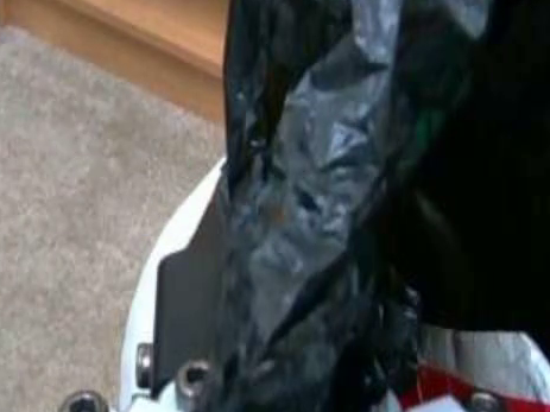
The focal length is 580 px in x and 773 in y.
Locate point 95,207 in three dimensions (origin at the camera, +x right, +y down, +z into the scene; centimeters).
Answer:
(-18.4, 0.1, 57.6)

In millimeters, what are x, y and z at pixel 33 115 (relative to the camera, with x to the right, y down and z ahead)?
(-273, -78, 631)

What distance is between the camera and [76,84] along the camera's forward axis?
683 mm

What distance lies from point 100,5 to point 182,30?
0.326 feet

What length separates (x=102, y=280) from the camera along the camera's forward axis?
52.7 centimetres

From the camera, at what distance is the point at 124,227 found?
1.879ft

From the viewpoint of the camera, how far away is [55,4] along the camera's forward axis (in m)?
0.691

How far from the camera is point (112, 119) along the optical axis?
26.11 inches

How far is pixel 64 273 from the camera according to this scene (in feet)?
1.698

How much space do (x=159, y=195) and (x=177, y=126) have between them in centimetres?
9.9

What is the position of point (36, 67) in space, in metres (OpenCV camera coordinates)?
(-0.291, -0.128, 0.680)

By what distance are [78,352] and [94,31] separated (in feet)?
1.113

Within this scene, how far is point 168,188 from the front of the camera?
2.043 feet

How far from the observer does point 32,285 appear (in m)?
0.500

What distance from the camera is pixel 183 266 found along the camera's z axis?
5.47 inches
